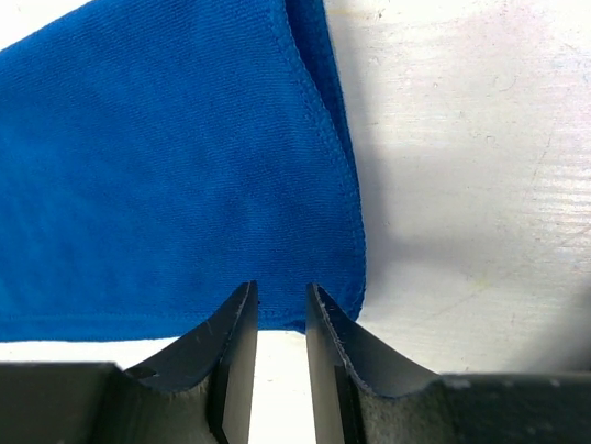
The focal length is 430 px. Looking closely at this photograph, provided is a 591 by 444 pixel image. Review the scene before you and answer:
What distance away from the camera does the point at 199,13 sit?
146 millimetres

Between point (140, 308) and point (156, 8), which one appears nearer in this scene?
point (156, 8)

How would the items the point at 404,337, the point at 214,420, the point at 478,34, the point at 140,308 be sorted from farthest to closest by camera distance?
the point at 140,308 > the point at 404,337 > the point at 478,34 > the point at 214,420

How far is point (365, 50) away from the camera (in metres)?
0.141

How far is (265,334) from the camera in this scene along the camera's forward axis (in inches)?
7.96

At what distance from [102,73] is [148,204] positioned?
54 mm

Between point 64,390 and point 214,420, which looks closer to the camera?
point 64,390

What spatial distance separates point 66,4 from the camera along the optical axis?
0.178 metres

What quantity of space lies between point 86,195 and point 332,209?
117 mm

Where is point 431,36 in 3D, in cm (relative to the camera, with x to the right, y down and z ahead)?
(4.1, -5.6, 13.3)

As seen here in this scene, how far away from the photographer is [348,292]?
16.6cm

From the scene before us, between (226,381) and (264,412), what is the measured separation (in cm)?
15.9

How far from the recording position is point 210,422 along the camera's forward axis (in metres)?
0.067

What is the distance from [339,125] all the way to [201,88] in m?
0.051

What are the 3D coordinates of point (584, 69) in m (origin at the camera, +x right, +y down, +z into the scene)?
(0.080, -0.042, 0.122)

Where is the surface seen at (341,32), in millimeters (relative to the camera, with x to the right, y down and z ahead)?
(15, -61, 142)

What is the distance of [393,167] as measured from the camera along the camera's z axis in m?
0.151

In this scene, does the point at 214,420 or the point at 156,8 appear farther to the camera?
the point at 156,8

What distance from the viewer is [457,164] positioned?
143 mm

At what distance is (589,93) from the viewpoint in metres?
0.123

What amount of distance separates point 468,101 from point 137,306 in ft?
0.568

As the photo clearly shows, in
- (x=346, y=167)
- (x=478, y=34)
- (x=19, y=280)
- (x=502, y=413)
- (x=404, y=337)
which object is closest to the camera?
(x=502, y=413)

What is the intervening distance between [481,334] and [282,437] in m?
0.123
